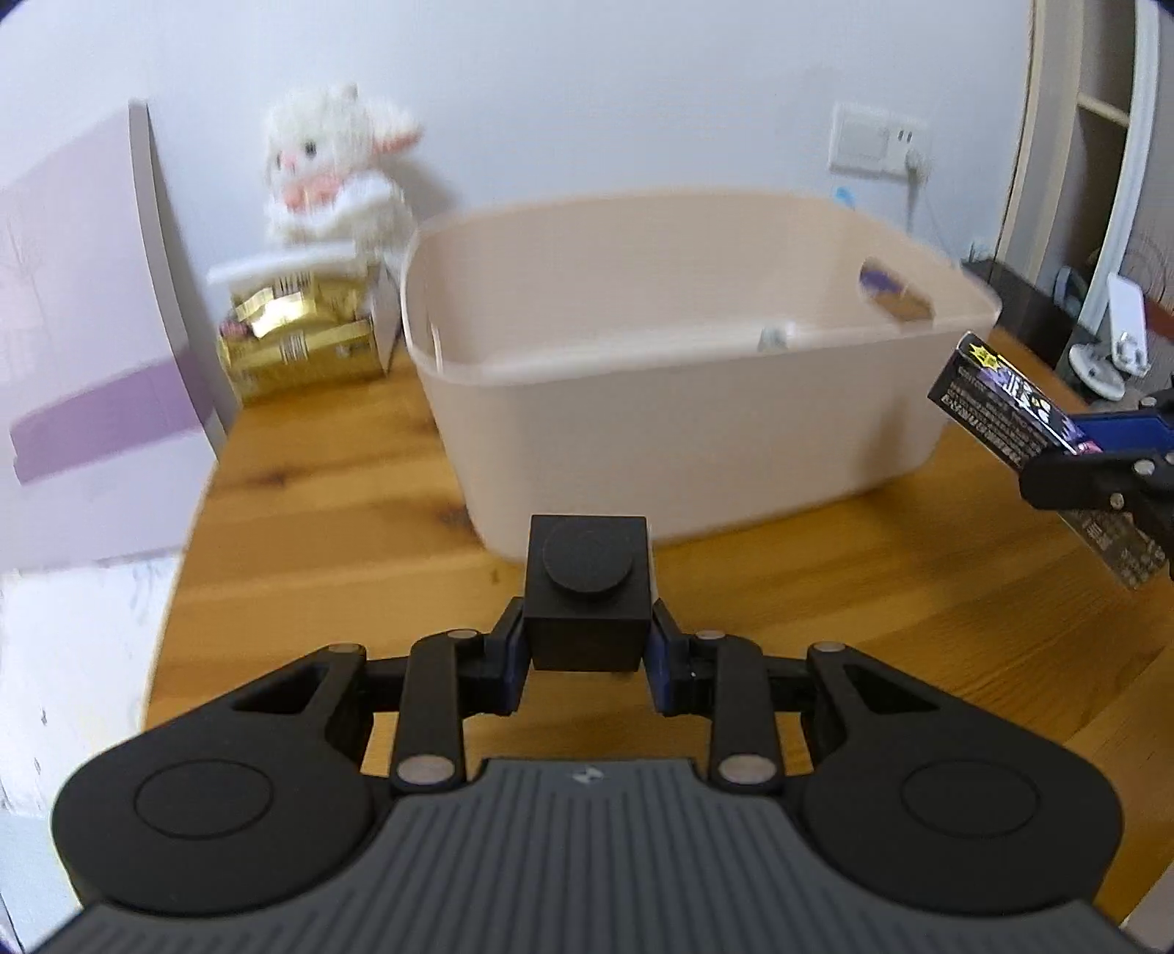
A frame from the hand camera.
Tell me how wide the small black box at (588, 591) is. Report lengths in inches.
1.2 inches
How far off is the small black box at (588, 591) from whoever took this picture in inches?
5.1 inches
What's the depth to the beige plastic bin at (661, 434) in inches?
8.0 inches
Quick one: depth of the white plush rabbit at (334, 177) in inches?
15.4 inches
